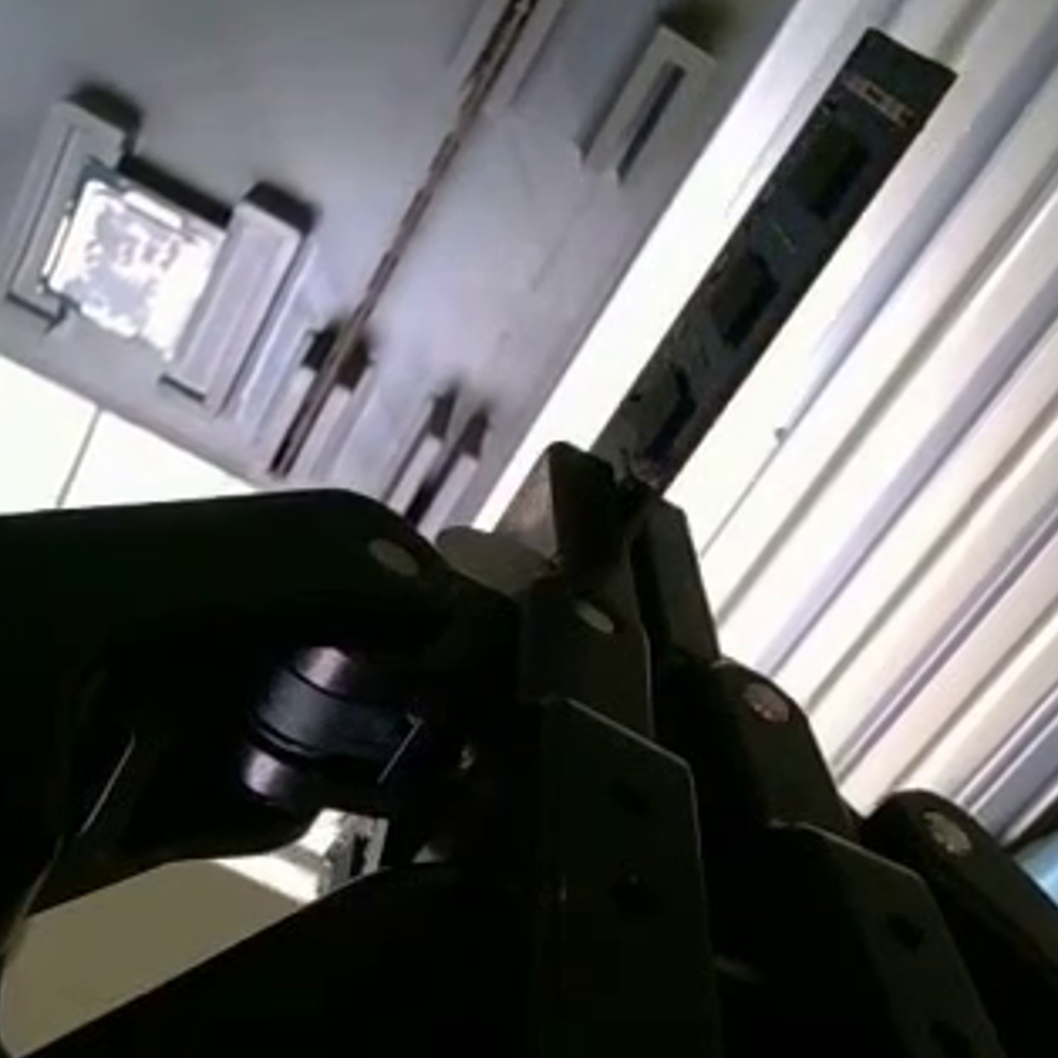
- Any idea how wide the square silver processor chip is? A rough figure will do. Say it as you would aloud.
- Four centimetres
